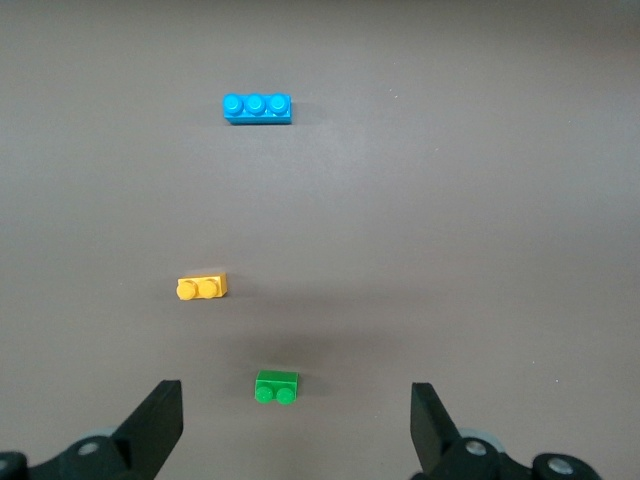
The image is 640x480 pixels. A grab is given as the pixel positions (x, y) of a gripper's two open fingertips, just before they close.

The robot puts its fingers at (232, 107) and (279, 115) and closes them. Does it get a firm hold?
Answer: No

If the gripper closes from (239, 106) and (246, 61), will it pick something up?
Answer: No

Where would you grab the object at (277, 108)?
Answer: [[257, 133], [263, 88]]

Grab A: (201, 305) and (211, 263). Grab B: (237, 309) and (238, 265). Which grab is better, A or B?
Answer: A

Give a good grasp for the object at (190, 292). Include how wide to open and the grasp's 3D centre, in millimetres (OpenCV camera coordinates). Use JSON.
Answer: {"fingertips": [[203, 269], [205, 300]], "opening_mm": 47, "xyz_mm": [-179, 62, 584]}

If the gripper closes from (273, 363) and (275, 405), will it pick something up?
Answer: Yes

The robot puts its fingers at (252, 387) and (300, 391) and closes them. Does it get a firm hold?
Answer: Yes

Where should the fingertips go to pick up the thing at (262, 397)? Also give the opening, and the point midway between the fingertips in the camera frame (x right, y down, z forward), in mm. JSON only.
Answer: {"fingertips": [[252, 383], [300, 389]], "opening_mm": 76, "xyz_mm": [-73, 223, 607]}

